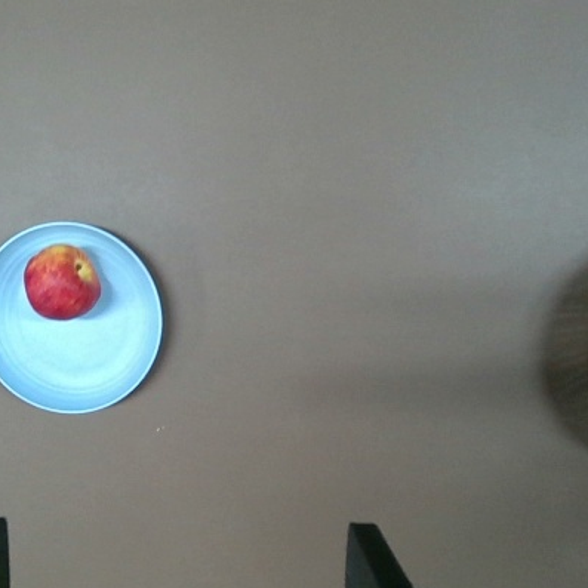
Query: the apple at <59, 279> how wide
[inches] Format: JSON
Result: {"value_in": 2.5}
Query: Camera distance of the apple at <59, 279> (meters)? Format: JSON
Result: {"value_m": 0.503}
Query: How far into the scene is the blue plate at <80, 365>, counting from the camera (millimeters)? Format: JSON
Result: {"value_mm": 622}
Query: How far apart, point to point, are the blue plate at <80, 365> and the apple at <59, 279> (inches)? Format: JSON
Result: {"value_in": 5.7}
